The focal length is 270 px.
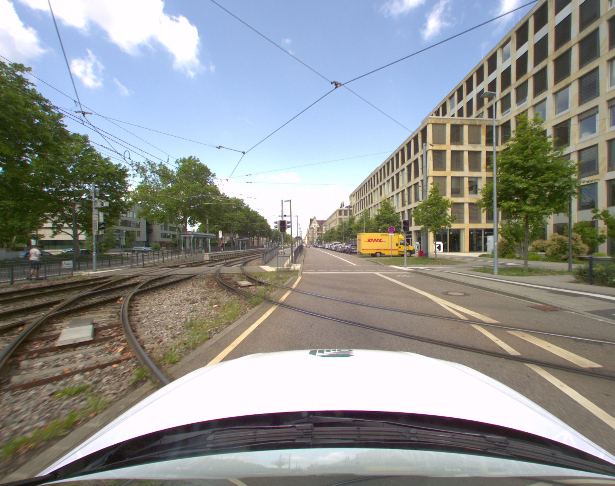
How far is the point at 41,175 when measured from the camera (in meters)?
30.8

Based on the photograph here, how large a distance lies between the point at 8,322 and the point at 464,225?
42693 mm

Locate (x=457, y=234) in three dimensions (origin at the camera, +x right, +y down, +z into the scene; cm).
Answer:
(2566, -140, 4365)

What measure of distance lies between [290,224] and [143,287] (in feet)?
29.7

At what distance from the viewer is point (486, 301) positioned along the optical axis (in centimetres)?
599

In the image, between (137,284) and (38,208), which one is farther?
(38,208)

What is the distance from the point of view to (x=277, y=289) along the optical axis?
8.62m

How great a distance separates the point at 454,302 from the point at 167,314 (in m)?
6.76

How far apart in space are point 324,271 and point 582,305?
30.4 feet

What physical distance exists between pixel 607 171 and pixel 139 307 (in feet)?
123

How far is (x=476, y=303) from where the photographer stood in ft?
19.1

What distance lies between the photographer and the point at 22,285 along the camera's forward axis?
12.1 meters

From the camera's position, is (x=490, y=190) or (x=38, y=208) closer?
(x=490, y=190)

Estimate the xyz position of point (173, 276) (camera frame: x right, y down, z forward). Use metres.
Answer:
(-6.94, 1.75, 14.55)

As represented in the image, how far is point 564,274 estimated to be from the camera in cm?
1004

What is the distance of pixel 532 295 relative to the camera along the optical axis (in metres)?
6.42

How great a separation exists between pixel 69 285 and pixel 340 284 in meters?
10.6

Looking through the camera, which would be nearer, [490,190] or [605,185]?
[490,190]

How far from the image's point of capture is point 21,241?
3802 cm

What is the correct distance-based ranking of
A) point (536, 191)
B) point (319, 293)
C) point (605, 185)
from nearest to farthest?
point (319, 293) → point (536, 191) → point (605, 185)

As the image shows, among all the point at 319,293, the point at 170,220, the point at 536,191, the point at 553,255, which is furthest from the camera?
the point at 170,220

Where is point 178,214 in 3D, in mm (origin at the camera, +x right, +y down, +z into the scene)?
(-23152, -5076, 50670)

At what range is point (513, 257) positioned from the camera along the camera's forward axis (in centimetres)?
1967
